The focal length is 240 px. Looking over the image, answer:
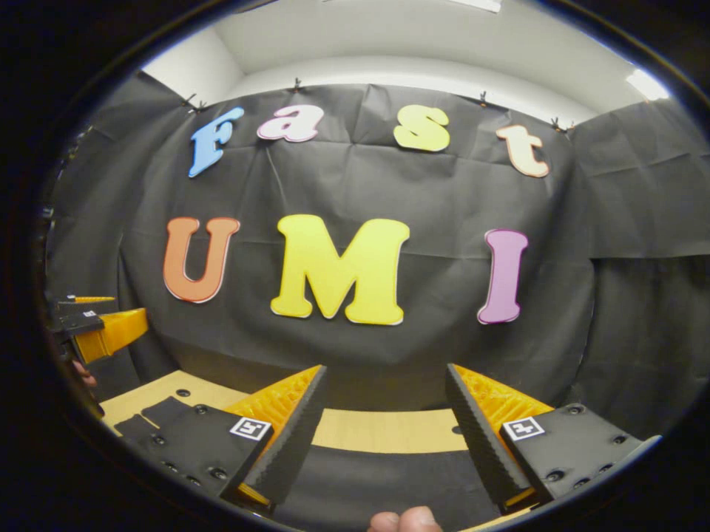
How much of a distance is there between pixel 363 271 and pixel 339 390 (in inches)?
15.72

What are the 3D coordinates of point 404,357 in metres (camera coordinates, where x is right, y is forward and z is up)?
(0.129, 0.583, -0.282)

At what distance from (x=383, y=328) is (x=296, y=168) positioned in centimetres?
57.9

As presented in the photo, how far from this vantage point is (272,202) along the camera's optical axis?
642 mm

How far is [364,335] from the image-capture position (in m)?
0.592

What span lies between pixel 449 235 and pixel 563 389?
82.0cm

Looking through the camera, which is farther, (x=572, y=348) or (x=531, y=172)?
(x=531, y=172)

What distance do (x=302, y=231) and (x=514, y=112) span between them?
1138mm

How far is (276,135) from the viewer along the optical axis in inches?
26.06

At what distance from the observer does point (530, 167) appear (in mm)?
652

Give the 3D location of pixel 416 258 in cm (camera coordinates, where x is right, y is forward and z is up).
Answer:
(16.3, 61.0, 2.4)

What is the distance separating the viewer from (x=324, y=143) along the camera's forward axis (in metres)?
0.667

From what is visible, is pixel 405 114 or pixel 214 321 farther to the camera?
pixel 405 114

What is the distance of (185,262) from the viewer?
62.0cm

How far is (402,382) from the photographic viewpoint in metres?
0.595

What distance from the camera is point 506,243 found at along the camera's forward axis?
605mm

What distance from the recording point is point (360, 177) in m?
0.654

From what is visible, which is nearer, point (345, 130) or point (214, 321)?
point (214, 321)

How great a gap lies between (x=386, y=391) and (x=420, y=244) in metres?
0.494

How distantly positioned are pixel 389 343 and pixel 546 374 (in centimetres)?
60.8

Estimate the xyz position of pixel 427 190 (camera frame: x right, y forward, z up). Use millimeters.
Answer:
(211, 649, 259)
